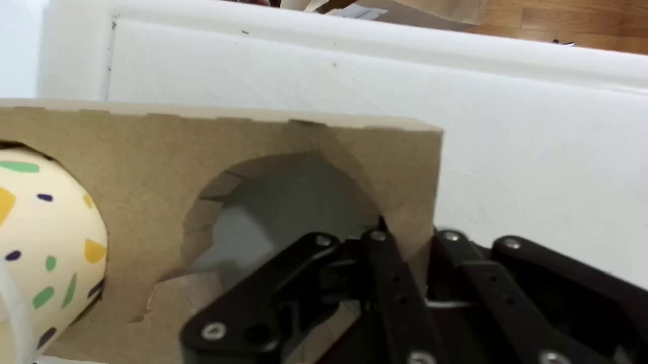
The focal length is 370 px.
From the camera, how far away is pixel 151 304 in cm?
14.6

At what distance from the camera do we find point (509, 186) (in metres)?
0.218

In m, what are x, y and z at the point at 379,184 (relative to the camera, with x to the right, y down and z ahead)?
(0.019, 0.000, 0.130)

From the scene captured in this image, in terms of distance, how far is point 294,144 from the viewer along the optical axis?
129mm

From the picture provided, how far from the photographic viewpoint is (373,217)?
5.54 inches

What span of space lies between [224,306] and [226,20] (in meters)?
0.203

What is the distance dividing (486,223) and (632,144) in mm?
88

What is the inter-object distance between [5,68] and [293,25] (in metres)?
0.202

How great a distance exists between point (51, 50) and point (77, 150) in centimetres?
18.5

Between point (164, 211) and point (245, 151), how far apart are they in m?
0.039

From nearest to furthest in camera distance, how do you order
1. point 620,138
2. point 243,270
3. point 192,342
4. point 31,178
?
point 192,342 < point 31,178 < point 243,270 < point 620,138

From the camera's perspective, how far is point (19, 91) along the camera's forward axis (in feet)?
0.866

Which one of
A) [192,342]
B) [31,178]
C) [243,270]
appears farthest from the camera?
[243,270]

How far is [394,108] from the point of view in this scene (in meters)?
0.225

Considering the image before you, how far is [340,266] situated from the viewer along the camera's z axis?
4.70 inches

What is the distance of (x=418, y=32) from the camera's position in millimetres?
219

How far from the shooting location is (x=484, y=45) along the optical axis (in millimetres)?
213

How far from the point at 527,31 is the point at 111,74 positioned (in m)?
1.032

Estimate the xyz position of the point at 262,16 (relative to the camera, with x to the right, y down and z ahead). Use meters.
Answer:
(-0.040, -0.106, 0.235)

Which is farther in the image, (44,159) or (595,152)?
(595,152)

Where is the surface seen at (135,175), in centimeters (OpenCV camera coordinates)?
(-7.0, -0.3, 13.5)

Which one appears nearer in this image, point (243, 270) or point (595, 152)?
point (243, 270)
